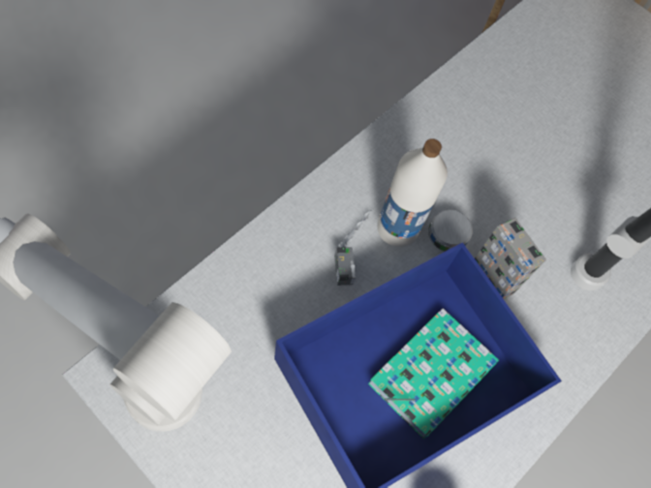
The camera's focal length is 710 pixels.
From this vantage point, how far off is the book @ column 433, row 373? 1.33 m
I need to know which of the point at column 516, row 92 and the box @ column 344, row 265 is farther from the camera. The point at column 516, row 92
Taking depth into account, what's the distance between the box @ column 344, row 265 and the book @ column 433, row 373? 0.26 m
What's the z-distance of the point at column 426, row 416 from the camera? 1.29 m
